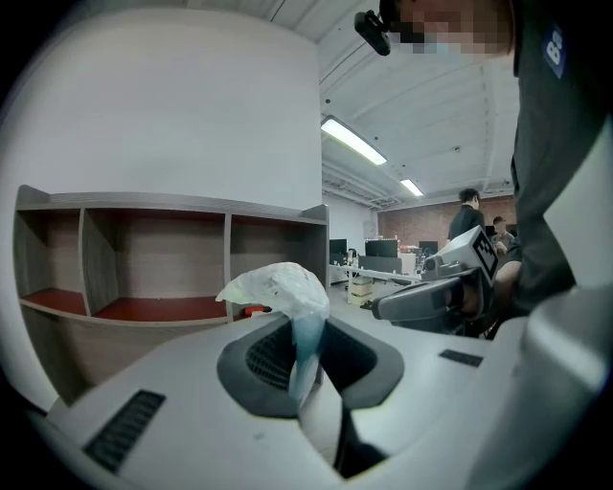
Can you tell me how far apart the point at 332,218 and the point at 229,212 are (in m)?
4.519

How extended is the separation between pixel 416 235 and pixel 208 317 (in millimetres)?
6288

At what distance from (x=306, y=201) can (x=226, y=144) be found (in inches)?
13.10

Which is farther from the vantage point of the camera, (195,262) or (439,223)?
(439,223)

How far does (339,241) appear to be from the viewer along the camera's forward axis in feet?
11.259

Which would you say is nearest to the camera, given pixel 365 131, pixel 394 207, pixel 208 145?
pixel 208 145

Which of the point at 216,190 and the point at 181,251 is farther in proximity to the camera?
the point at 216,190

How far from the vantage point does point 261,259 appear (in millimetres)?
421

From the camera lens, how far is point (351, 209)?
504.3 centimetres

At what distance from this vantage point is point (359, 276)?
302.0 cm

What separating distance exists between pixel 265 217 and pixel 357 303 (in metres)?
3.081

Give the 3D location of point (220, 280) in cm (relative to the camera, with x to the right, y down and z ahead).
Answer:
(-23.2, 10.2, 34.9)

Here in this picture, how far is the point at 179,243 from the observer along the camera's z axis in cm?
29.2

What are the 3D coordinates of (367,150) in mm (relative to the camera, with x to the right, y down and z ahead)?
(852, -1306, 1748)

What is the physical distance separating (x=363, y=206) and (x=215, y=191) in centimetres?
580.2

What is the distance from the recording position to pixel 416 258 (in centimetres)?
206.5

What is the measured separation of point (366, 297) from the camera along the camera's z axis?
113.53 inches

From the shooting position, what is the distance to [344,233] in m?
4.867

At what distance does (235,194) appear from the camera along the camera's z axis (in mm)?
383

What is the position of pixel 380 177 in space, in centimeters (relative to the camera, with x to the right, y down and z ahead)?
(204.6, -182.1, 355.1)

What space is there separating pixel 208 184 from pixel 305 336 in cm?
43.5

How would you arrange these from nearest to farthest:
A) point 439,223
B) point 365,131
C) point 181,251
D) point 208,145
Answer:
point 181,251, point 208,145, point 365,131, point 439,223

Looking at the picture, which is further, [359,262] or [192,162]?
[359,262]
